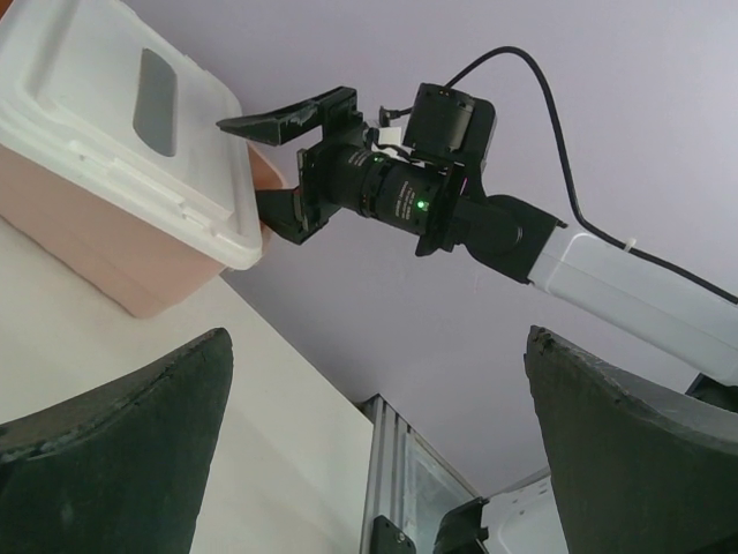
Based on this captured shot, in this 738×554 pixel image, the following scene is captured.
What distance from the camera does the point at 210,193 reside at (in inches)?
15.61

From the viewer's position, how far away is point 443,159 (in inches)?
15.58

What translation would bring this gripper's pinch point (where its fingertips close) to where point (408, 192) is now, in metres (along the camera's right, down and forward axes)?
(0.030, -0.087, 0.251)

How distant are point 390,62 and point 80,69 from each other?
340mm

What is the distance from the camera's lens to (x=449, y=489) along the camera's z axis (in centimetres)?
76.8

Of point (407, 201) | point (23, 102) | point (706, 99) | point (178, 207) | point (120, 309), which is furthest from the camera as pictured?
point (706, 99)

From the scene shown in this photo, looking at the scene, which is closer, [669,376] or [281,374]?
[281,374]

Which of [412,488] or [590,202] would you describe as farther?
[412,488]

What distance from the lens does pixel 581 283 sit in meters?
0.377

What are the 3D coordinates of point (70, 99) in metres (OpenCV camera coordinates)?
(-0.194, -0.115, 0.327)

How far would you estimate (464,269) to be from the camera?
682mm

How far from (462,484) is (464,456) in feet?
0.156

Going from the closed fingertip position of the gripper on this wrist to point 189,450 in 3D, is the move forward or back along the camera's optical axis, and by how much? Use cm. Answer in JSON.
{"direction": "back", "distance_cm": 3.4}

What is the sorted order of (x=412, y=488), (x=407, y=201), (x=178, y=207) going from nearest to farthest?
(x=178, y=207) < (x=407, y=201) < (x=412, y=488)

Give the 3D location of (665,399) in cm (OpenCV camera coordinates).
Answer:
(5.3, 2.2, 8.7)

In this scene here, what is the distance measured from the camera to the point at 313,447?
0.577m

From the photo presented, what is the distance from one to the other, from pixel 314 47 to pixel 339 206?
24.8 centimetres

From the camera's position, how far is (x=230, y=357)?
0.489 ft

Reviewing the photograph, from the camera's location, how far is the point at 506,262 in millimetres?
397

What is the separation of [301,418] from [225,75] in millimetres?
420

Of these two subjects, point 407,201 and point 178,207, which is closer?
point 178,207

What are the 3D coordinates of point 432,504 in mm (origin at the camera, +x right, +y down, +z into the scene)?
(92, 325, 701)

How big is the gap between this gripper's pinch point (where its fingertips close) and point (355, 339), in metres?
0.595

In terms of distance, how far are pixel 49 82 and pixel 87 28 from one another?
0.111 m

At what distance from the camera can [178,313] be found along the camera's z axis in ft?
1.753

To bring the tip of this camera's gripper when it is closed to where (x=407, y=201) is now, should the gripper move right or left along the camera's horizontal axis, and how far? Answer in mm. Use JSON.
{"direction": "right", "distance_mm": 29}

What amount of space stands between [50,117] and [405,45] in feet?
1.307
